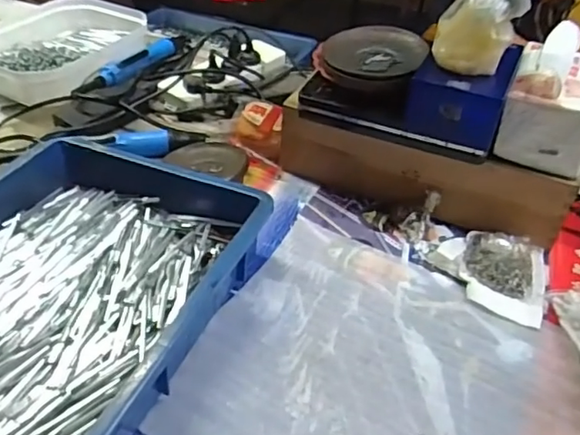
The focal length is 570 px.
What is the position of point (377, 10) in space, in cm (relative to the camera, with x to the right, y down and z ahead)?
(36.9, -88.3, 242.5)

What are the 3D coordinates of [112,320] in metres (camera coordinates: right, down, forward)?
(-0.163, 0.095, 0.523)

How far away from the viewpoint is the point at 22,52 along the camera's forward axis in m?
0.874

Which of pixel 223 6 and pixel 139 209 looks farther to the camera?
pixel 223 6

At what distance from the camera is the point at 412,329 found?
57.5 cm

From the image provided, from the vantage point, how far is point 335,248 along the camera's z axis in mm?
663

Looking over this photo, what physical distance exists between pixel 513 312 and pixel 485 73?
0.805ft

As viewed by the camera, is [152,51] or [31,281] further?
[152,51]

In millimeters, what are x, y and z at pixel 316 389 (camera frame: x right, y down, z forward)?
(23, 151, 513)

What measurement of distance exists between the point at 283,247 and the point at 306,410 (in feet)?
0.669

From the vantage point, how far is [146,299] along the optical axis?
1.789ft

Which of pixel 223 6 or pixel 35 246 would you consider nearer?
pixel 35 246

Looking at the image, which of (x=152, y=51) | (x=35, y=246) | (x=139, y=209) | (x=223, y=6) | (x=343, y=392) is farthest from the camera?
(x=223, y=6)

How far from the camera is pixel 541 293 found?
2.037 feet

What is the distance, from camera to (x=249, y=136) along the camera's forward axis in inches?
30.35

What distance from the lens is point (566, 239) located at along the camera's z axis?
70.3cm

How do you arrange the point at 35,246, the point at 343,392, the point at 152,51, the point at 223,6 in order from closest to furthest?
the point at 343,392 → the point at 35,246 → the point at 152,51 → the point at 223,6

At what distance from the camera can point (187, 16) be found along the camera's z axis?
1453 mm

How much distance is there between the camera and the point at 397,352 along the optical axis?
0.549m

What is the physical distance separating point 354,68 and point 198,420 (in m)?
0.413

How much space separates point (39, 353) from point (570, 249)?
582mm

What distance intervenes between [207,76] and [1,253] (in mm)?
437

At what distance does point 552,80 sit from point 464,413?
1.123ft
